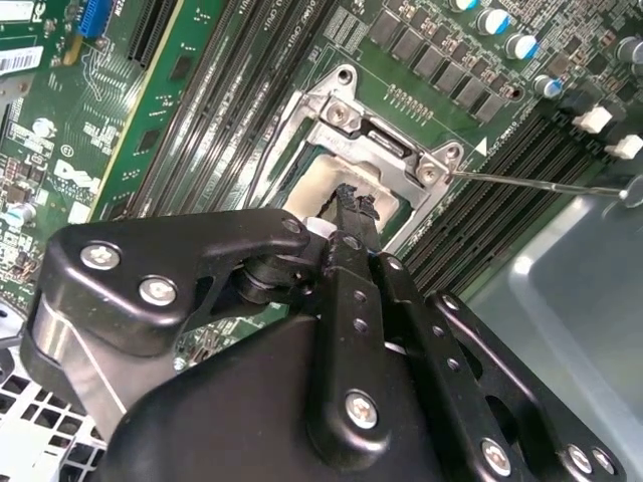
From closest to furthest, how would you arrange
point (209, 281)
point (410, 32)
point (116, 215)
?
point (209, 281) < point (410, 32) < point (116, 215)

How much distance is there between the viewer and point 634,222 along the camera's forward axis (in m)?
0.16

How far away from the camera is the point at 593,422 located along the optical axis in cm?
13.4

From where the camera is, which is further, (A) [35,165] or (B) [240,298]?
(A) [35,165]

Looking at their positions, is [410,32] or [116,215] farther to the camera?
[116,215]

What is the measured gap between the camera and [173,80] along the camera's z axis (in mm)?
137

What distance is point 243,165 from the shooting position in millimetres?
170

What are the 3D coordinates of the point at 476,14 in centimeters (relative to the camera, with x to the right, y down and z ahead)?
(5.7, -8.1, 14.2)

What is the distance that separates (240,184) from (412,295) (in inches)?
3.74

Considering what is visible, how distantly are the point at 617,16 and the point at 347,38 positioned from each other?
0.10 m

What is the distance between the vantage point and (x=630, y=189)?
0.16m

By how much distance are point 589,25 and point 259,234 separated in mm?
145

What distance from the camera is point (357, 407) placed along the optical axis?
0.06 metres

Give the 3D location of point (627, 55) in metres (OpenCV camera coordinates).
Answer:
(0.116, -0.069, 0.148)

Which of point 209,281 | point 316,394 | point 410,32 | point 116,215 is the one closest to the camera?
point 316,394

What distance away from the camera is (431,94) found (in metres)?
0.16

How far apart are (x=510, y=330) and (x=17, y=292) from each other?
0.25 meters

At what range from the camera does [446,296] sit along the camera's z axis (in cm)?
12.2

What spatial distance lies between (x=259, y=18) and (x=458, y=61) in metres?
0.08

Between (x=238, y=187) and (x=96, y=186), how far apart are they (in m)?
0.06

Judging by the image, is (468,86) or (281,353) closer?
(281,353)

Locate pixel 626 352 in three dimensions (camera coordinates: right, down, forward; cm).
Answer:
(10.6, 3.9, 13.6)

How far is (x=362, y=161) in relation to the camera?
16.5 centimetres
